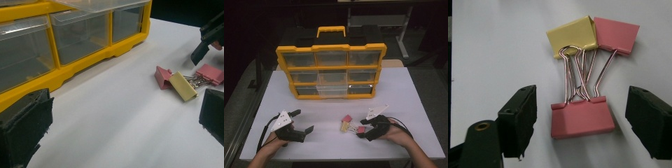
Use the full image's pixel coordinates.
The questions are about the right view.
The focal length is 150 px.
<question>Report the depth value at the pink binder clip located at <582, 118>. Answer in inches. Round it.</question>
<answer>4in</answer>
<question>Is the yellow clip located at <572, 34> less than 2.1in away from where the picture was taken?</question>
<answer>no</answer>
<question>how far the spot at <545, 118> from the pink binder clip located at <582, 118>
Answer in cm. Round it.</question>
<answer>4cm</answer>
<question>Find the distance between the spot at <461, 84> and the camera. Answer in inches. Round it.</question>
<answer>6in</answer>
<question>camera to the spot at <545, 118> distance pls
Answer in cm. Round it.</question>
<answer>13cm</answer>
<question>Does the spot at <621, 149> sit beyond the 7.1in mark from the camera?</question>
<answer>no</answer>
